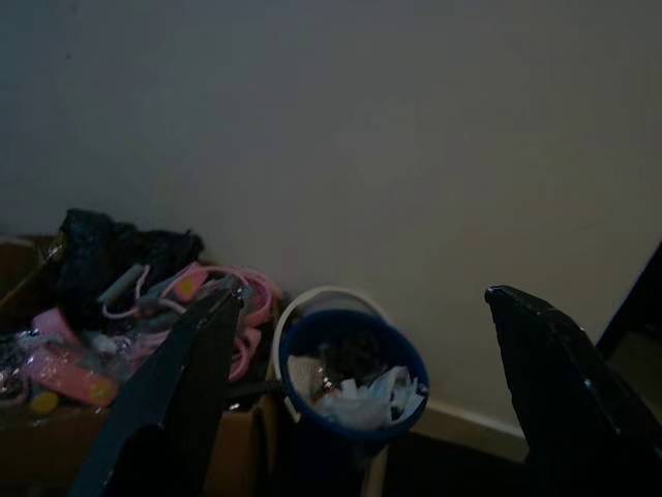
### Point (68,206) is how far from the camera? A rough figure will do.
101 cm

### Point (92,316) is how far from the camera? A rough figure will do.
79 cm

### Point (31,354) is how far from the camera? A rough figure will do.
64 cm

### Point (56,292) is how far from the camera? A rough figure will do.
83 cm

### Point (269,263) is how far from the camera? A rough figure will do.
95 cm

